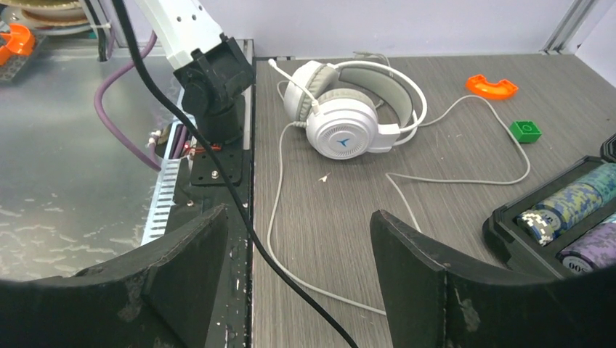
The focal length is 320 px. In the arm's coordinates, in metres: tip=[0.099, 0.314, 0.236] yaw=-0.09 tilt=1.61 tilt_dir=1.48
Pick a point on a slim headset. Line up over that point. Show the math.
Slim headset: pixel (336, 114)
Where the gripper would land: (291, 344)
Gap right in the image ≈ 0.051 m
Gap up in the image ≈ 0.243 m
Image right, in the arm's axes = (cos(yaw), sin(yaw)) = (cos(-0.09), sin(-0.09)) = (0.996, -0.090)
Image up, in the arm's axes = (-sin(yaw), cos(yaw)) = (0.090, 0.996)
Move = gap right * image right + gap up * image up = 0.051 * (0.996, -0.090) + 0.243 * (0.090, 0.996) = (0.073, 0.237) m
New position = tip + move = (0.099, 0.314) + (0.073, 0.237) = (0.172, 0.551) m
Distance to move = sqrt(0.073^2 + 0.237^2) = 0.248 m
Lined up already (within 0.02 m)? 0.248 >= 0.02, so no
